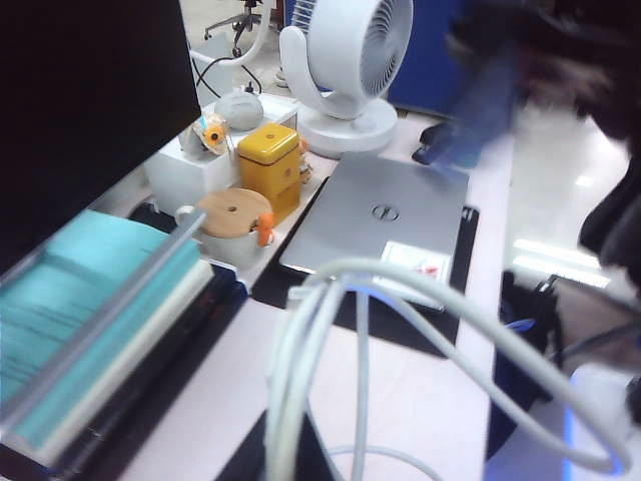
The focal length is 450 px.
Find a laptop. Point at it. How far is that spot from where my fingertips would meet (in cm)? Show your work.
Where the fingertips would meet: at (284, 424), depth ≈ 9.5 cm
Laptop: at (386, 214), depth ≈ 71.4 cm
Ahead = object depth − fingertip depth = 71.4 − 9.5 = 61.9 cm
Right of the fingertips ≈ 9.9 cm
Down from the fingertips ≈ -8.0 cm
Distance = √(ahead² + right² + down²) = √(61.9² + 9.9² + (-8.0)²) = 63.2 cm
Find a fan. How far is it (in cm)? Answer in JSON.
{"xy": [347, 60], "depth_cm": 72.9}
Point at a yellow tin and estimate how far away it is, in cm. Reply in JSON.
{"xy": [269, 159], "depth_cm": 63.8}
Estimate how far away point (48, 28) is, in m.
0.35
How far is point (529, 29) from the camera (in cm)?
19.4
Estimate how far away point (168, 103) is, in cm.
52.3
